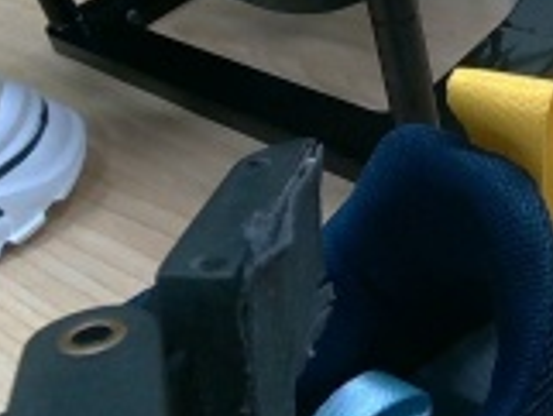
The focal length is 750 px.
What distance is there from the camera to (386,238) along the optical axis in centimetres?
15.4

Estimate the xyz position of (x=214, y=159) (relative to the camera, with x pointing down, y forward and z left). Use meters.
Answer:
(-0.021, 0.330, 0.024)

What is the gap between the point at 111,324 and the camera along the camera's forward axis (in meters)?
0.074

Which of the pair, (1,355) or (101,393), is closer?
(101,393)

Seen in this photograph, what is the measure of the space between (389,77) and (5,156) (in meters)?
0.152

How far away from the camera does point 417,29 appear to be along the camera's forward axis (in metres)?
0.232

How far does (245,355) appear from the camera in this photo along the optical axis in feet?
0.246

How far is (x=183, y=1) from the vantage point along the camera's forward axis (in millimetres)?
444

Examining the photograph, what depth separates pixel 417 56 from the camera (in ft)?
0.778

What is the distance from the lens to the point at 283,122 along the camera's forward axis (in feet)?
1.041

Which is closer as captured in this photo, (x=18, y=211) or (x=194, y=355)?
(x=194, y=355)

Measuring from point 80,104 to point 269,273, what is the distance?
329 millimetres

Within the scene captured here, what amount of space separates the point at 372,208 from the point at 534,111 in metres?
0.043

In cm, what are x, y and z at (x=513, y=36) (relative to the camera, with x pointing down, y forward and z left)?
(-7.7, 31.6, -10.5)

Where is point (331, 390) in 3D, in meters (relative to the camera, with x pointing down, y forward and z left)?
(0.042, 0.178, -0.013)

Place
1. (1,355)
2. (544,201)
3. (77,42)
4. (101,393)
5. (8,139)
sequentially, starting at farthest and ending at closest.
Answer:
(77,42) > (8,139) > (1,355) > (544,201) > (101,393)

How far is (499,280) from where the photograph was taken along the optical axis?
129 mm

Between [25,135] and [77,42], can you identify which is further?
[77,42]

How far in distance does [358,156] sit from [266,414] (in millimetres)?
215

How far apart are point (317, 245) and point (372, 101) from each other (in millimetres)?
241

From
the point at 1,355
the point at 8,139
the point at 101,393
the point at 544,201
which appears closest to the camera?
the point at 101,393

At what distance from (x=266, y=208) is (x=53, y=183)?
24.5cm

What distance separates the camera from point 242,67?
0.354 meters
